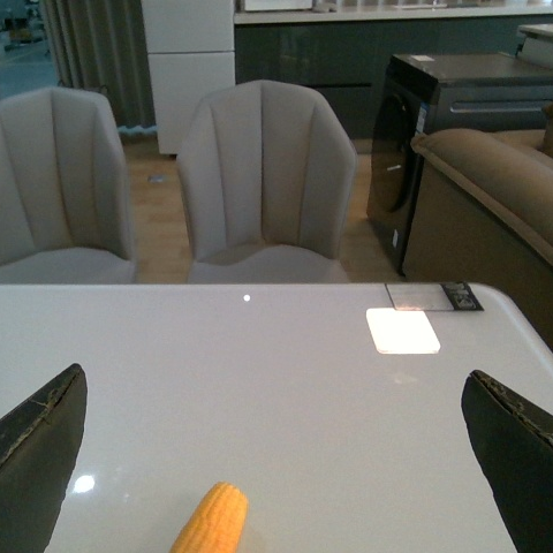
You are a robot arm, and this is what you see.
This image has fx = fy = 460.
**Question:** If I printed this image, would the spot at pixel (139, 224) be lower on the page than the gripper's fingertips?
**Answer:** No.

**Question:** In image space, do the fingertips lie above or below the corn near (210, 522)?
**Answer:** Above.

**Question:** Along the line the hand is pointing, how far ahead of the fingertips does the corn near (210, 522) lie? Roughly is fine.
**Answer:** Around 15 cm.

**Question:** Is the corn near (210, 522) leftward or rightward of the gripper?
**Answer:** Left.

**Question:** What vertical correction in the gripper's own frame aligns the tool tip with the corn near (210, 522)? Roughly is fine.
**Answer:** 29 cm down.

